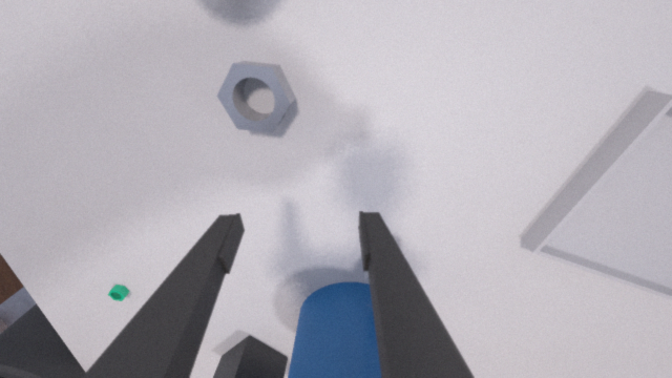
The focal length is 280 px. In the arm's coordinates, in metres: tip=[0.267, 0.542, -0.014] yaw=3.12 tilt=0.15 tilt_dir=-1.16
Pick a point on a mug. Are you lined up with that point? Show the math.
Mug: pixel (336, 334)
Going straight down, the gripper lands at: (319, 153)
Offset right in the image ≈ 0.010 m
Offset up in the image ≈ -0.086 m
Image right, in the arm's axes = (cos(yaw), sin(yaw)) = (cos(3.12), sin(3.12)) = (-1.000, 0.022)
Image up, in the arm's axes = (-sin(yaw), cos(yaw)) = (-0.022, -1.000)
Move = offset right × image right + offset up × image up = 0.010 × (-1.000, 0.022) + (-0.086) × (-0.022, -1.000) = (-0.008, 0.086) m
Target = tip + move = (0.267, 0.542) + (-0.008, 0.086) = (0.259, 0.628) m
Length of the move = √((-0.008)² + 0.086²) = 0.086 m
Lined up (within 0.02 m)? 0.086 ≥ 0.02, so no
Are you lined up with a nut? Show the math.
Nut: pixel (238, 101)
Going straight down, the gripper lands at: (319, 153)
Offset right in the image ≈ -0.032 m
Offset up in the image ≈ 0.025 m
Image right, in the arm's axes = (cos(yaw), sin(yaw)) = (cos(3.12), sin(3.12)) = (-1.000, 0.022)
Image up, in the arm's axes = (-sin(yaw), cos(yaw)) = (-0.022, -1.000)
Move = offset right × image right + offset up × image up = -0.032 × (-1.000, 0.022) + 0.025 × (-0.022, -1.000) = (0.031, -0.026) m
Target = tip + move = (0.267, 0.542) + (0.031, -0.026) = (0.298, 0.516) m
Length of the move = √(0.031² + (-0.026)²) = 0.040 m
Lined up (within 0.02 m)? 0.040 ≥ 0.02, so no
